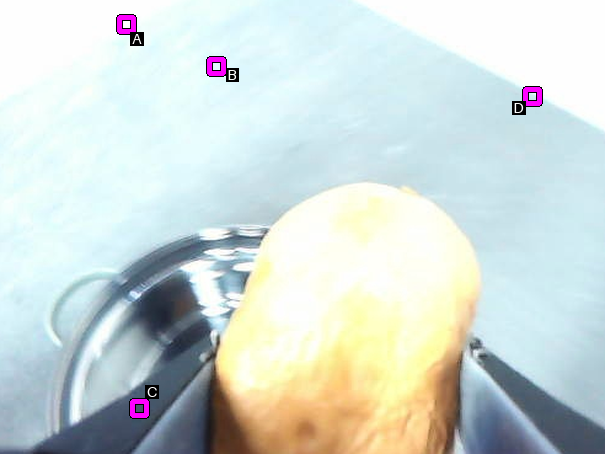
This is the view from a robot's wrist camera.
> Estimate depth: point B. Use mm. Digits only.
738
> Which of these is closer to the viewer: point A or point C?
point C
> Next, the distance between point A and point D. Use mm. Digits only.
554
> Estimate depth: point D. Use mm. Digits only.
675
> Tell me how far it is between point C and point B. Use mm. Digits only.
686
